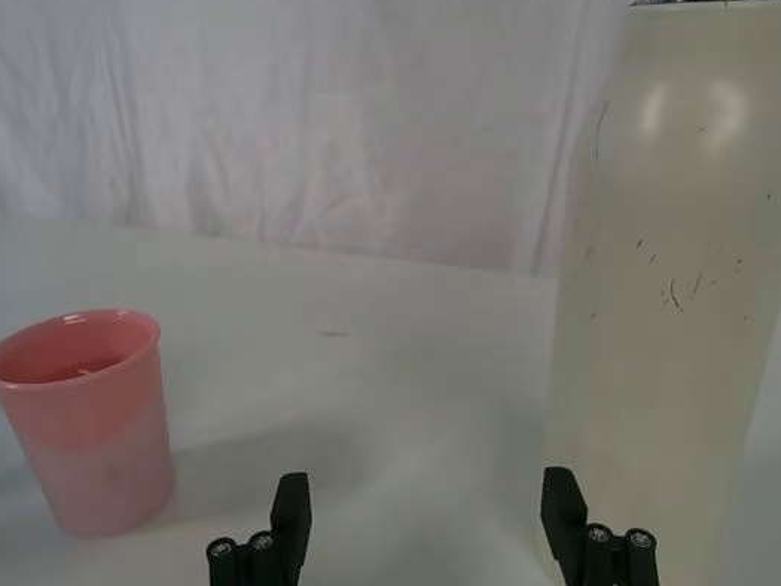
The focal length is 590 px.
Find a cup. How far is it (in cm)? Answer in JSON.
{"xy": [79, 385], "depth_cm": 22.0}
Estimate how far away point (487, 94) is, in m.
0.546
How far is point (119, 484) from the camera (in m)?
0.248
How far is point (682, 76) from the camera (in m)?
0.145
